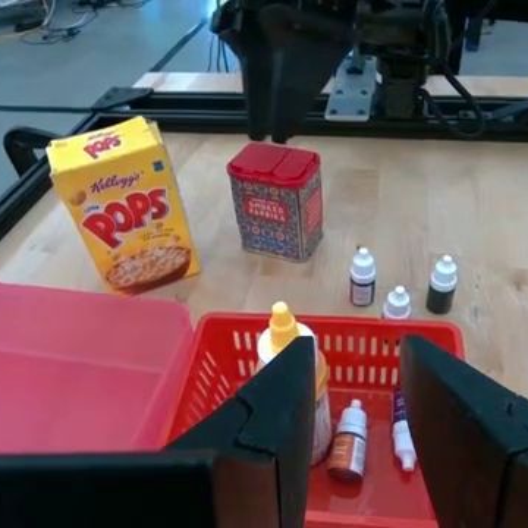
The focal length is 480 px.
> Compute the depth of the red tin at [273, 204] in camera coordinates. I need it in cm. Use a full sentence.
The camera's distance to the red tin at [273, 204] comes out to 36.3 centimeters.
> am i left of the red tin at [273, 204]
No
